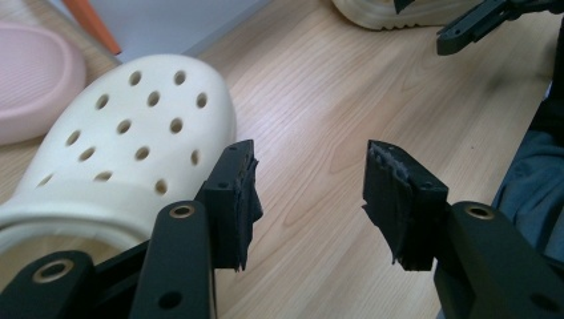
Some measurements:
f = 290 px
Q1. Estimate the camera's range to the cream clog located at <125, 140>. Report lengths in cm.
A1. 14.7 centimeters

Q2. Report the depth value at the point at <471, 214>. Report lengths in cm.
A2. 6.9 centimeters

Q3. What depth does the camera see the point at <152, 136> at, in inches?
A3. 6.0 inches

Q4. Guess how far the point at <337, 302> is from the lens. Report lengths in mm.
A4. 200 millimeters

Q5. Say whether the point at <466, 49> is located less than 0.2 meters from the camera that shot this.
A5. no

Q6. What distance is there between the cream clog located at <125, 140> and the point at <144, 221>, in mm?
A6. 73 millimeters

